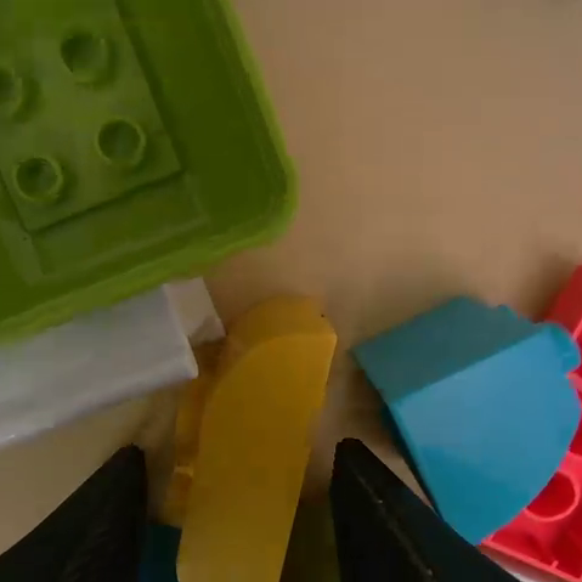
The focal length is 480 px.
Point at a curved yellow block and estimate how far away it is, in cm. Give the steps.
Location: (259, 425)
Edge pixels: (199, 430), (309, 458)
Span in the image = √((309 - 199)² + (458 - 430)²) = 114 px
Actual span ≈ 2.0 cm
Distance = focal length · actual span / span in the image = 480 · 2.0 / 114 = 8.4 cm
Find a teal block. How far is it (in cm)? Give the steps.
Location: (478, 407)
Edge pixels: (442, 305), (537, 494)
Span in the image = √((537 - 442)² + (494 - 305)²) = 212 px
Actual span ≈ 3.8 cm
Distance = focal length · actual span / span in the image = 480 · 3.8 / 212 = 8.6 cm
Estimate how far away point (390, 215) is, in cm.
10.4
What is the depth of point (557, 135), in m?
0.100
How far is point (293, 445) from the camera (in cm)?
8.3
